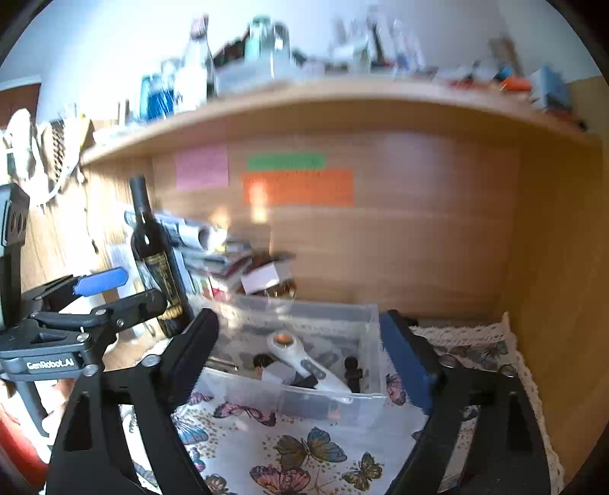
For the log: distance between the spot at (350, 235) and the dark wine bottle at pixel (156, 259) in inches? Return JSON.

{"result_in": 12.8}

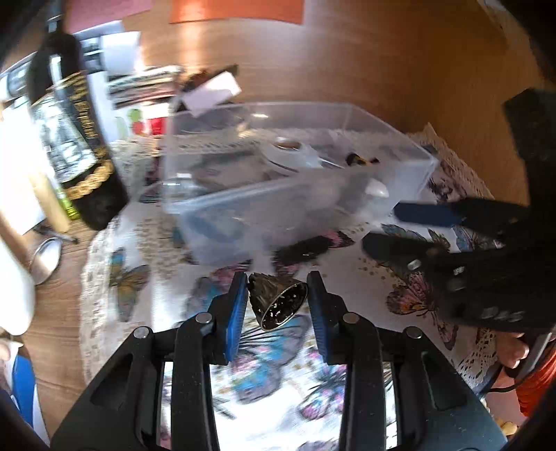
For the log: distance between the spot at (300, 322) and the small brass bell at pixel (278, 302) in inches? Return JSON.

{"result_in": 1.7}

